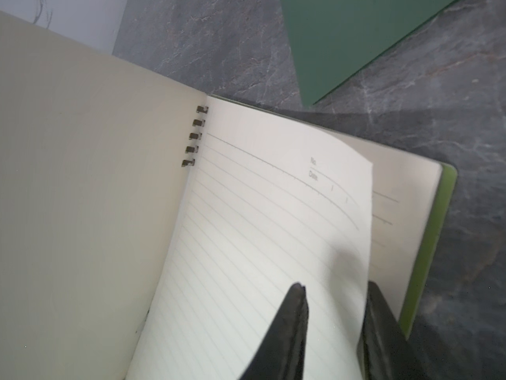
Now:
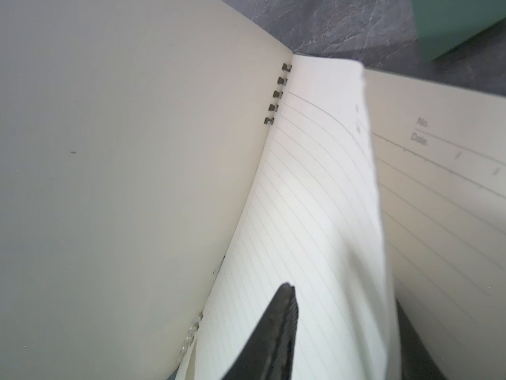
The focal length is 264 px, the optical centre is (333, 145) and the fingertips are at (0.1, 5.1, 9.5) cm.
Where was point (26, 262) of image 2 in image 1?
out of view
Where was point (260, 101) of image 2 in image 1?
[176, 145]
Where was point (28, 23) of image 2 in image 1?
out of view
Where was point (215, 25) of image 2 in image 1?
[120, 82]
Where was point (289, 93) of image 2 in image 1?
[208, 134]
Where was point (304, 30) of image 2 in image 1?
[214, 77]
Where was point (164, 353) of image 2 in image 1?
out of view
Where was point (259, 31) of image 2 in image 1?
[170, 82]
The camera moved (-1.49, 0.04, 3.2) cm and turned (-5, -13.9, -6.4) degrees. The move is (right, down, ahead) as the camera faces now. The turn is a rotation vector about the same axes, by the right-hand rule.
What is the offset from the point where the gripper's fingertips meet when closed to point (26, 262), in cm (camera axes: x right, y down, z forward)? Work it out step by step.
Same point in image 1: out of view, so can't triangulate
Estimated depth ≈ 11.8 cm
Right of the camera ≈ -13.8 cm
Down from the camera ≈ 4.9 cm
Offset = (right, down, depth) - fingertips = (-13.8, 4.9, 11.8) - (0.1, 5.1, 9.5) = (-13.9, -0.2, 2.3) cm
Between the fingers? no
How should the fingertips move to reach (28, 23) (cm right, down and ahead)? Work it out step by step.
Same point in image 1: out of view, so can't triangulate
Estimated depth ≈ 9.7 cm
Right of the camera ≈ -11.3 cm
Down from the camera ≈ -4.2 cm
Offset = (right, down, depth) - fingertips = (-11.3, -4.2, 9.7) - (0.1, 5.1, 9.5) = (-11.4, -9.3, 0.2) cm
Between the fingers? no
